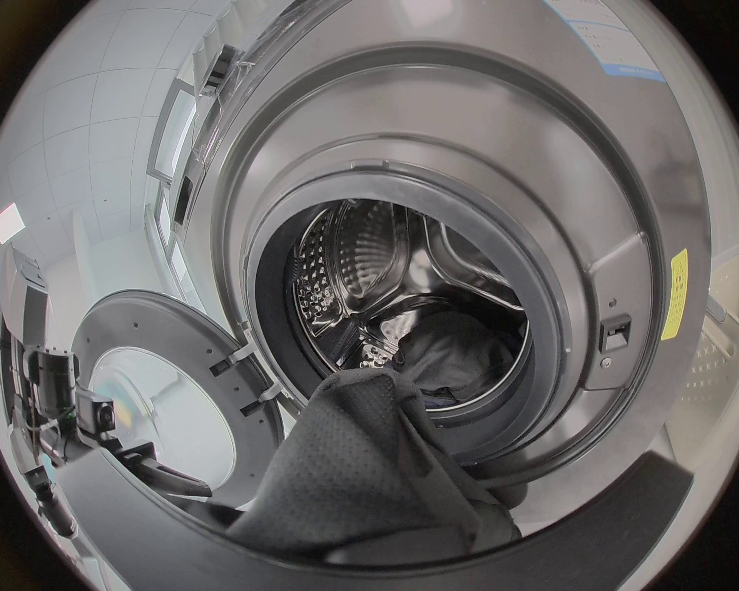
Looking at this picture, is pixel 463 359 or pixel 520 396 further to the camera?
pixel 463 359

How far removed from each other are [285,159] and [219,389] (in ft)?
1.003

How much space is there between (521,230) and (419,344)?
247 millimetres

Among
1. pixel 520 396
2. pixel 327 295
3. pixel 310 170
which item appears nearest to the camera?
pixel 310 170

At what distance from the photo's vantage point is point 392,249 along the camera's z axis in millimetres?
422

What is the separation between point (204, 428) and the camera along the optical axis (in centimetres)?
21.3

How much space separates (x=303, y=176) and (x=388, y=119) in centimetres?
7.2

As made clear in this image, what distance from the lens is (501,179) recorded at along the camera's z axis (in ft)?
0.264

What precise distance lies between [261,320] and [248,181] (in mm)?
160

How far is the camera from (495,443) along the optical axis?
5.63 inches

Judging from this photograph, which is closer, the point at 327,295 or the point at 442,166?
the point at 442,166

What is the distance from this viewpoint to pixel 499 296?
0.366m

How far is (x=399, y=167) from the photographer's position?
9.9cm

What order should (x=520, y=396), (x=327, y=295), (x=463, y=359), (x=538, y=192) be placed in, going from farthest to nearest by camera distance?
(x=327, y=295), (x=463, y=359), (x=520, y=396), (x=538, y=192)

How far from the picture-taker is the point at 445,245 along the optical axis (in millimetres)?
367

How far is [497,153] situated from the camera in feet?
0.247

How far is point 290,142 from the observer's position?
0.396 ft

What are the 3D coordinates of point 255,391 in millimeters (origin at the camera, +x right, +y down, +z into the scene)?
(-170, 144, 254)

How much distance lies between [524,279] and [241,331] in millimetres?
352

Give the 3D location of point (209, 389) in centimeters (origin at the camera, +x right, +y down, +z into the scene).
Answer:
(-23.5, 14.0, 22.7)

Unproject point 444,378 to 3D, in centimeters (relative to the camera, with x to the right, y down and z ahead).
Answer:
(9.7, 10.9, 23.9)
